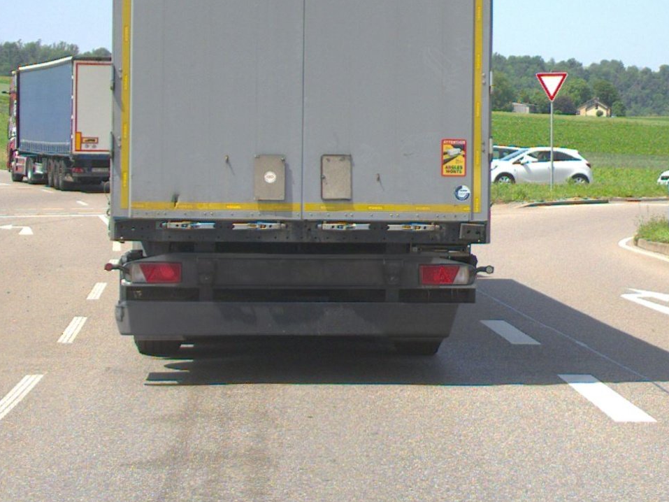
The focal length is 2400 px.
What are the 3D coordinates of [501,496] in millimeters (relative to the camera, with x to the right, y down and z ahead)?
(771, 1123, 11058)

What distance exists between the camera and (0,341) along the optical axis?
19647 millimetres

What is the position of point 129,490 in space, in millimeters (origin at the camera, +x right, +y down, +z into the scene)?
(-960, 1117, 11344)

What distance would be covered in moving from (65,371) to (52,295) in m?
8.94

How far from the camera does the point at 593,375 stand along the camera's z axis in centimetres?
1731

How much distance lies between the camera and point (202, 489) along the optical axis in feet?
36.7

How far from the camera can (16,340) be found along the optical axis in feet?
65.1

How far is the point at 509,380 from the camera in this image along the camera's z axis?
1590 centimetres

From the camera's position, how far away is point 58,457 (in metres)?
12.3

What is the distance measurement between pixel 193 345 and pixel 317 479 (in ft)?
22.4

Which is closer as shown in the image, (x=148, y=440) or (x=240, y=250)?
(x=148, y=440)

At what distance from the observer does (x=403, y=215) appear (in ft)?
51.4

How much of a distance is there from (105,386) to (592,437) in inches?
153

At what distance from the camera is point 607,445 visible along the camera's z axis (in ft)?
42.3

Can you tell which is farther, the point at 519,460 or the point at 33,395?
the point at 33,395

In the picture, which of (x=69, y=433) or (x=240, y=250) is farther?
(x=240, y=250)

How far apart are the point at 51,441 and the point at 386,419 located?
2451 millimetres

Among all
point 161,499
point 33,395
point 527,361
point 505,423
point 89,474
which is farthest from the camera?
point 527,361

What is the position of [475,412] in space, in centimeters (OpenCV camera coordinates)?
(90, 102, 1529)

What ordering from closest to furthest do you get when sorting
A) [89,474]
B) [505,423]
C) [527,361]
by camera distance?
[89,474] < [505,423] < [527,361]

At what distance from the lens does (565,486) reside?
11.4m

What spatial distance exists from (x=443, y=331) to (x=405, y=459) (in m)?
3.38

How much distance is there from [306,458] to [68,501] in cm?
181
